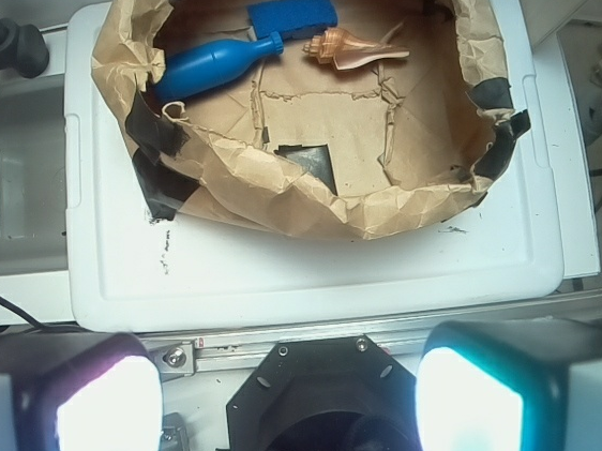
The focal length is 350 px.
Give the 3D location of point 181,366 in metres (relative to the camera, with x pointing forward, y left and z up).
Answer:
(0.283, 0.098, -0.117)

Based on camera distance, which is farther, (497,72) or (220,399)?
(220,399)

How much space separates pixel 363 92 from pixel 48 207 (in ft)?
0.999

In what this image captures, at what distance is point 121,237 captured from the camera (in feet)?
0.947

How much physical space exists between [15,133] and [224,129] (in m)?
0.213

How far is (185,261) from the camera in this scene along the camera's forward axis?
28.9 centimetres

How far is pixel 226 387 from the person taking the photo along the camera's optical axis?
28.5 cm

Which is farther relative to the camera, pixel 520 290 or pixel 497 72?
pixel 520 290

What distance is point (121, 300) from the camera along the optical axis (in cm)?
28.3

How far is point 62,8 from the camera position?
30.8 centimetres

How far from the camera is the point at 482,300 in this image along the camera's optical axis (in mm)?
301

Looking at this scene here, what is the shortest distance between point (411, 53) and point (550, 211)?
18.5cm

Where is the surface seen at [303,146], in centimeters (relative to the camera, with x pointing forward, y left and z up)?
(30.1, -0.3, 6.7)

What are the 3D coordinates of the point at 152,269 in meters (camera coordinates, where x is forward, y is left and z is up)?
(0.287, 0.124, -0.037)

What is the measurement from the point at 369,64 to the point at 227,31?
127 mm

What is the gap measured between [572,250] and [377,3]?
279mm

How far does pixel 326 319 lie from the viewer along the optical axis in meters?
0.293

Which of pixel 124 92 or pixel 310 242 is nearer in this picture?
pixel 124 92

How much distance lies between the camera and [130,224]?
11.42 inches

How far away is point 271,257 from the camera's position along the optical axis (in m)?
0.294

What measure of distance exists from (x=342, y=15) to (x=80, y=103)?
0.808 feet
